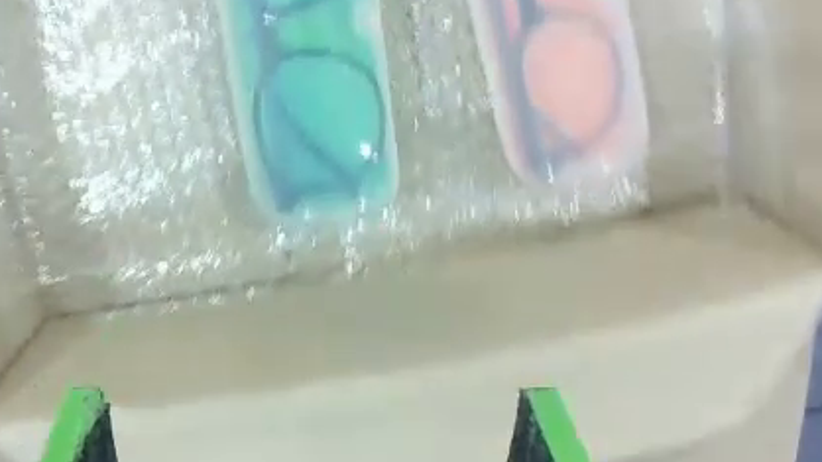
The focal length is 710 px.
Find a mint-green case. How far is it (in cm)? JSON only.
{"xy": [301, 18], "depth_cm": 25.6}
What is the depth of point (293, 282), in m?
0.311
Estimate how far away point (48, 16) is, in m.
0.278
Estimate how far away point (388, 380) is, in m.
0.234
